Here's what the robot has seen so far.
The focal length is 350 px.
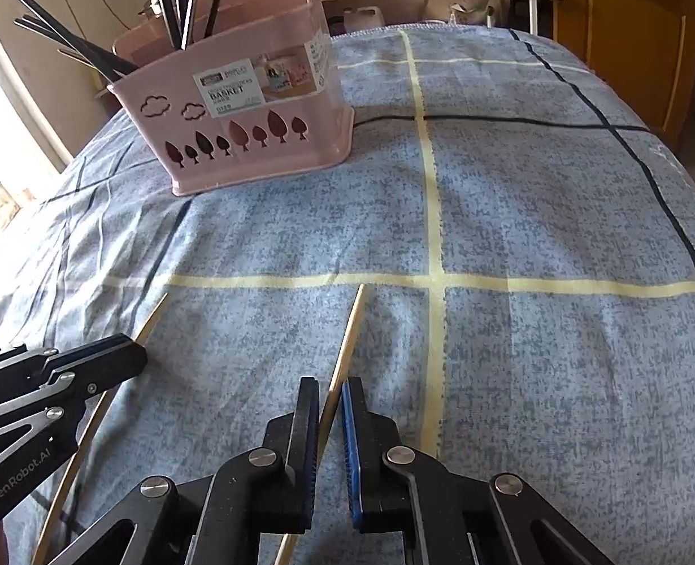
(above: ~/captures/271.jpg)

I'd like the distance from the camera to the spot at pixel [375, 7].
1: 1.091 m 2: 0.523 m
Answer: 1
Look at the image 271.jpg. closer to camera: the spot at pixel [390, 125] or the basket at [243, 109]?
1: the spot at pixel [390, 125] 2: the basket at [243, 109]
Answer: 2
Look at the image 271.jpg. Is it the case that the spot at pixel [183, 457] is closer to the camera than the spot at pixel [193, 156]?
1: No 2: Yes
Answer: 2
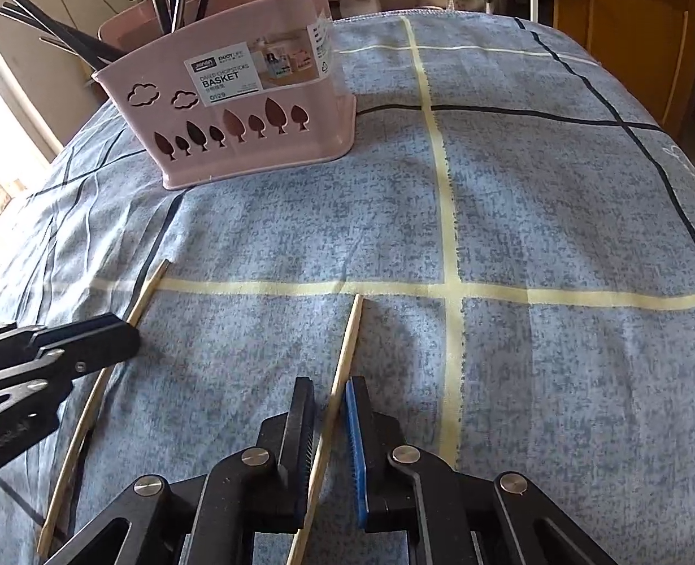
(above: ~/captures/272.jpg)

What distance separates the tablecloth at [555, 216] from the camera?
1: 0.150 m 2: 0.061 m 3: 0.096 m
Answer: 1
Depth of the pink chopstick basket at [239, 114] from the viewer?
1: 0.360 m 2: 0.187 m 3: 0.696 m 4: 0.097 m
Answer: 2
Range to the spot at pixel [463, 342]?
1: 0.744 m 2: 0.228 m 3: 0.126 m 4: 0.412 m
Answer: 3
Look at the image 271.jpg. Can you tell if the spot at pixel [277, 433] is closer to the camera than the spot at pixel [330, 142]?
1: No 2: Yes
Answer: 2
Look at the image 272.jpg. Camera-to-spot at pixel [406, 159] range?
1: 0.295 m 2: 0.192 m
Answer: 2
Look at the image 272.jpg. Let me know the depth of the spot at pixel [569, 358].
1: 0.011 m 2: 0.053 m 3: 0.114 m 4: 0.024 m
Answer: 3
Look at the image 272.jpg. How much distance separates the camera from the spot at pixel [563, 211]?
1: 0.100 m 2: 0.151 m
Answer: 2
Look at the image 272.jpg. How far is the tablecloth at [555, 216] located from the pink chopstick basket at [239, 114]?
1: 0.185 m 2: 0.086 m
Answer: 1
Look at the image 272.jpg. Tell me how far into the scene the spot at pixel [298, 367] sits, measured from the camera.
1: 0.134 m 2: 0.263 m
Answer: 1
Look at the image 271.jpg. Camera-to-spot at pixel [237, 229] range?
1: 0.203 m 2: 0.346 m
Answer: 1
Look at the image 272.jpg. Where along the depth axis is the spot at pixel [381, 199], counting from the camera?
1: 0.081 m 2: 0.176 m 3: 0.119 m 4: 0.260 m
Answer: 2
